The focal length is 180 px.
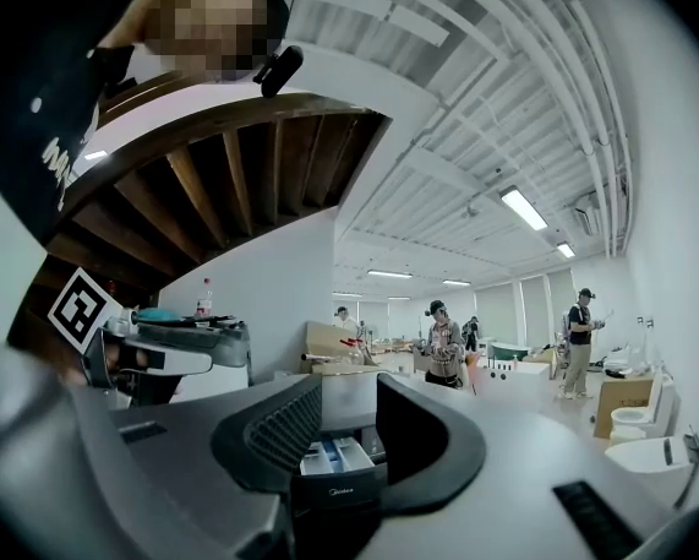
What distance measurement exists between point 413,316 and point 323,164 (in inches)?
185.09

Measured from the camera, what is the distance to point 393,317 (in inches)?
213.85

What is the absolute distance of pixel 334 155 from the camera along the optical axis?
132.9cm

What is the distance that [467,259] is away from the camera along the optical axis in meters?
3.772

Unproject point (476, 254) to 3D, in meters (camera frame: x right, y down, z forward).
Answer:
(2.855, -0.597, 3.642)

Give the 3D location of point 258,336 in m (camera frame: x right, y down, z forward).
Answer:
(-0.870, 0.535, 1.618)

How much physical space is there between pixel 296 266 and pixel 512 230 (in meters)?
3.508

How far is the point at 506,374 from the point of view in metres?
2.340

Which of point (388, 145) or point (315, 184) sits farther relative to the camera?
point (315, 184)

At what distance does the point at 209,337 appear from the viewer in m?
0.510

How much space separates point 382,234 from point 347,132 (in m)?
2.111

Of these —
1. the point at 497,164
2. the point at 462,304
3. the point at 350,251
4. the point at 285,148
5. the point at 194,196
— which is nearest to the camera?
the point at 194,196

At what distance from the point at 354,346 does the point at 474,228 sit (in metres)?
2.800

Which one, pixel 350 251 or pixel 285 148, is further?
pixel 350 251

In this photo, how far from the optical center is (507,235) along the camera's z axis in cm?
271.3

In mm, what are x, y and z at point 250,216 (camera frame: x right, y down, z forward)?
(-907, -588, 1533)

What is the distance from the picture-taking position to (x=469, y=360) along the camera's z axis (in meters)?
2.968

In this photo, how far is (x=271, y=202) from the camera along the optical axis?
1.455m

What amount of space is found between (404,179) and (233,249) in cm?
194.0

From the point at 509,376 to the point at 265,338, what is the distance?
12.176 ft

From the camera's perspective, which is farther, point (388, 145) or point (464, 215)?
point (464, 215)

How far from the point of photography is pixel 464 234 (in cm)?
291.0

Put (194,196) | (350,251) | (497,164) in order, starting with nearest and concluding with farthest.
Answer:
(194,196)
(497,164)
(350,251)
